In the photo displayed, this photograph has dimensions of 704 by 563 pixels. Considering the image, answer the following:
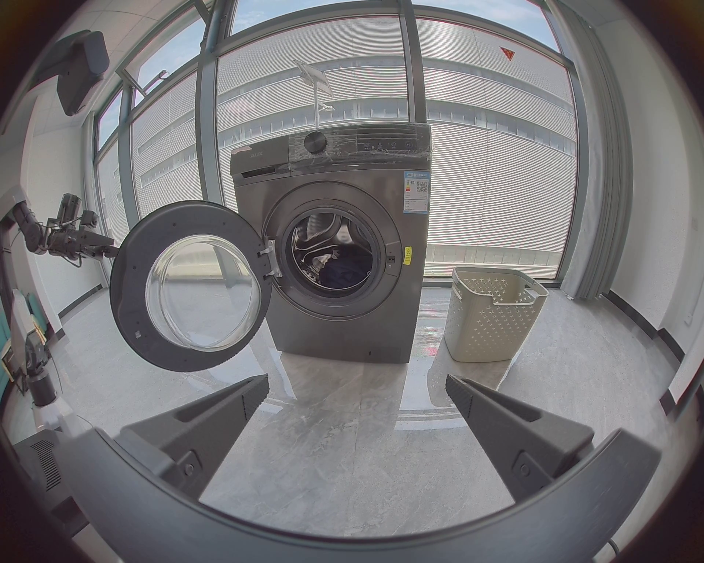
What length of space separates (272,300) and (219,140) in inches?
56.06

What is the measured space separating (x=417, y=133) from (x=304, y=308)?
0.646 metres

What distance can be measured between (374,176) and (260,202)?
345 millimetres

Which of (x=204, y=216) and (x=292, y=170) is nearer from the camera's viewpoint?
(x=204, y=216)

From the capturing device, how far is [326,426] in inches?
20.77

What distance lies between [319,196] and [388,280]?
319 mm

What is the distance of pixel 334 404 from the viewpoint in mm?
604

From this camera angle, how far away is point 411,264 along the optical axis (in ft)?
1.782

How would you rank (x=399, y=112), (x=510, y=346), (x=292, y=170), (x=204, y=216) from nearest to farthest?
(x=204, y=216), (x=292, y=170), (x=510, y=346), (x=399, y=112)

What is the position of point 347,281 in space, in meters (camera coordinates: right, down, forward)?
(-0.022, 0.002, 0.741)

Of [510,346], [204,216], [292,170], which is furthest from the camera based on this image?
[510,346]

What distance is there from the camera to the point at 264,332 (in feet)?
3.154

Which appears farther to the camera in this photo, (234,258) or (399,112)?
(399,112)

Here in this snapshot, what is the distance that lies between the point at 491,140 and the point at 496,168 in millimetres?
189

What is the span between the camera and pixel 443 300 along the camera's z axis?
118.5cm

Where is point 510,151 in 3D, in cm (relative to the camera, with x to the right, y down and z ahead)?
(104.7, -85.9, 88.1)

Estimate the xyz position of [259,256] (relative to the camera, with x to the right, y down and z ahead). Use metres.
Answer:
(-0.288, -0.075, 0.546)

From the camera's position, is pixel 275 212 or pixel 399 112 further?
pixel 399 112

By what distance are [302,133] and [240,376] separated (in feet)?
3.031

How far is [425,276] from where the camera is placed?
138.6cm

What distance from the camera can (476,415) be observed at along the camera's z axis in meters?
0.067

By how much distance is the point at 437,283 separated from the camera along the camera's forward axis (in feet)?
4.432

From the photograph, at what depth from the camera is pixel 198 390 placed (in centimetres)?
59.7
